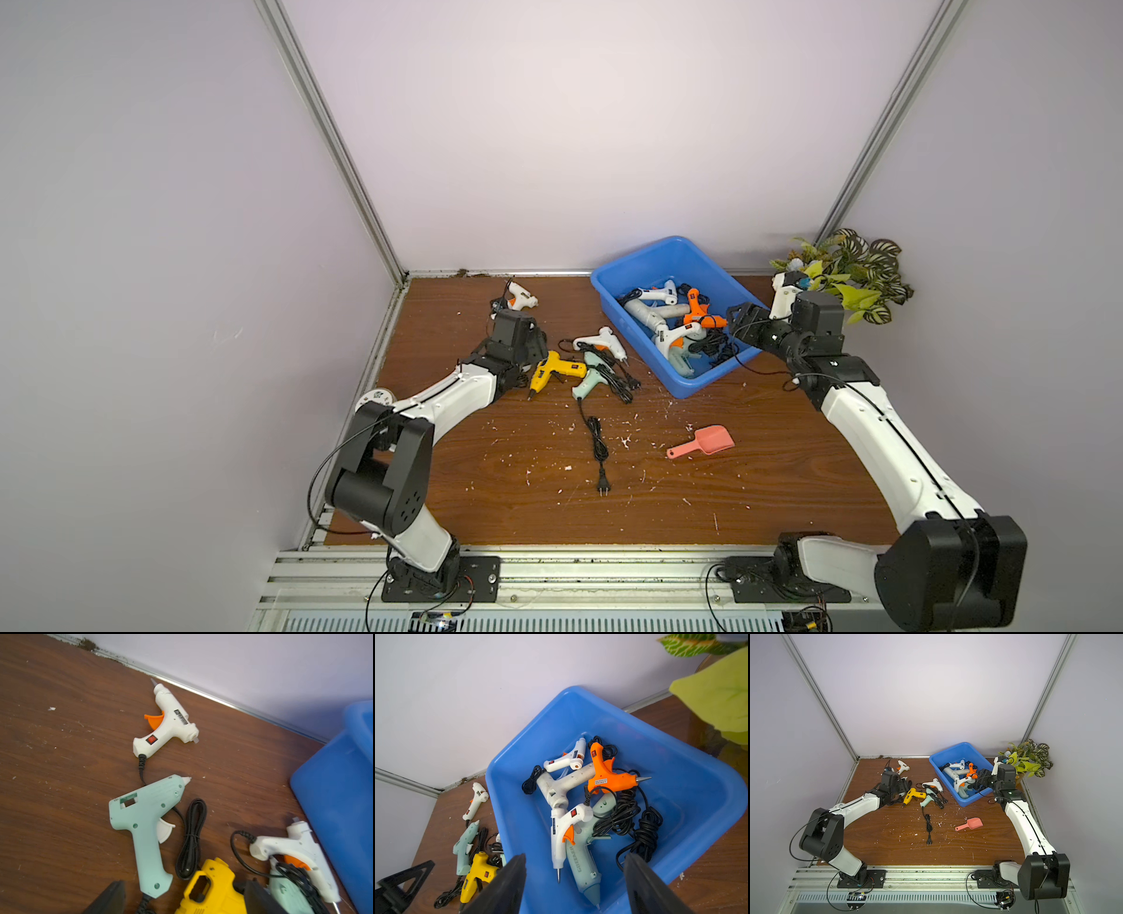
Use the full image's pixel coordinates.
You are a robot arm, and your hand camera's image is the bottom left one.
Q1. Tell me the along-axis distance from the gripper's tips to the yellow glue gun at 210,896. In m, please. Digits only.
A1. 0.042

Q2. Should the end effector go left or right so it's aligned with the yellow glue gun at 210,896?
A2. right

